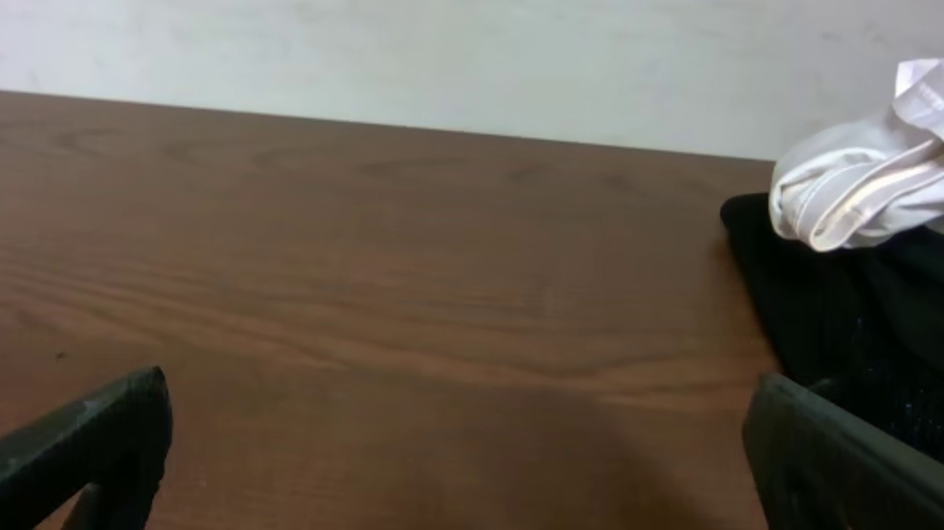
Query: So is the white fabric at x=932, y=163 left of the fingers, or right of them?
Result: Right.
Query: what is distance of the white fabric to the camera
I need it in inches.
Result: Around 10.7 inches.
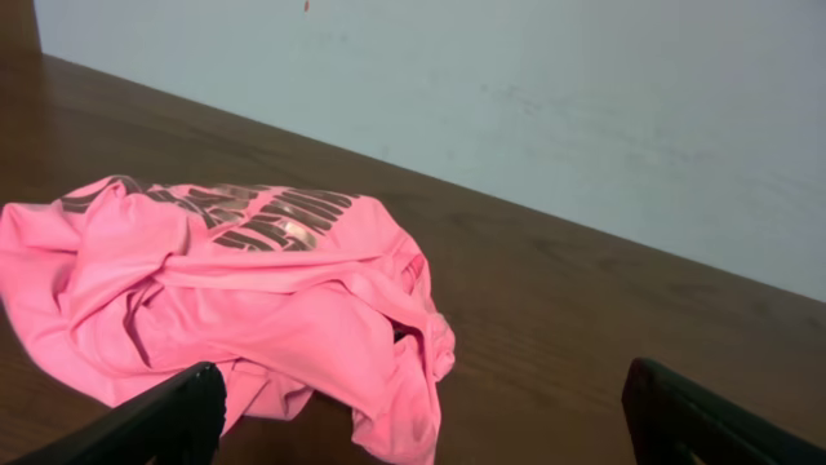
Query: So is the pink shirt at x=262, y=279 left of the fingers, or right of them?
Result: Left.
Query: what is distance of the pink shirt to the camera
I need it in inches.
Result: Around 11.7 inches.
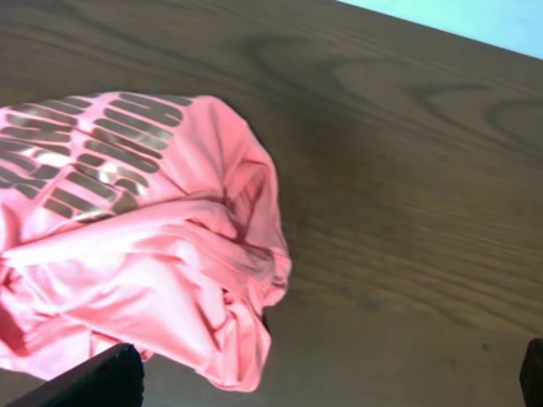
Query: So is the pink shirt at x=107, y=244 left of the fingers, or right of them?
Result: Left.
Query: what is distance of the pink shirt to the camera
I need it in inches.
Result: Around 12.0 inches.
